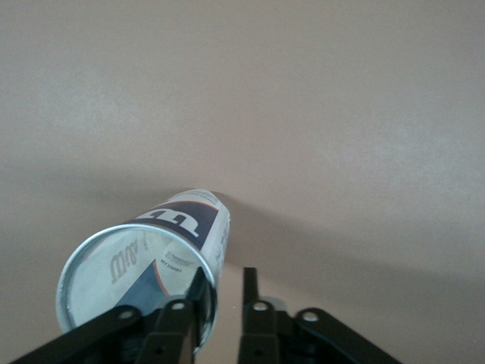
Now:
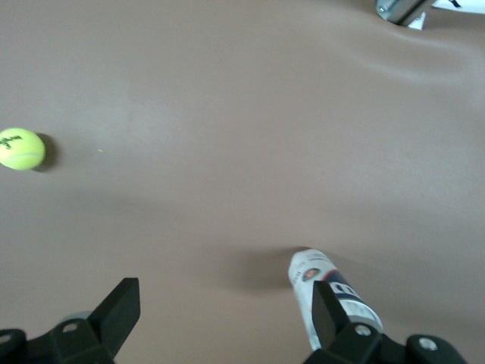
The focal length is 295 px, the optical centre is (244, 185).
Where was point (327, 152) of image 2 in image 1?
[221, 45]
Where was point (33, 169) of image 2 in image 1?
out of view
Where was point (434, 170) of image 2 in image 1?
[385, 66]
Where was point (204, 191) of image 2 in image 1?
[47, 110]
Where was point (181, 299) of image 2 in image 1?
[20, 271]
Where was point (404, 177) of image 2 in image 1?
[338, 79]
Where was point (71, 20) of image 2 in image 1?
out of view
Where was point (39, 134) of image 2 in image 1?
out of view
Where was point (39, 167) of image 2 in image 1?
out of view
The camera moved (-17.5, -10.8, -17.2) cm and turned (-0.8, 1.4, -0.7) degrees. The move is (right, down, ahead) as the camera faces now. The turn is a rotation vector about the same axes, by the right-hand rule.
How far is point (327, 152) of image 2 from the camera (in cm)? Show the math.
In image 1: (221, 45)
Lens distortion: small
Corrected for the turn = (221, 45) rotated by (0.8, -1.4, 0.7) degrees = (215, 39)
Parallax in y = 39 - 152 = -113 px
Pixels from centre = 39 - 185 = -146 px
Depth = (focal length * move down - pixels from centre * move ahead) / parallax = (295 * (-10.8) - (-146) * (-17.2)) / (-113) = (-3186 - 2511.2) / (-113) = -5697.2 / (-113) = 50.4 cm
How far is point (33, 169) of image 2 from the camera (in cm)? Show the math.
In image 1: out of view, so can't triangulate
Depth by eye ~ 52.1 cm
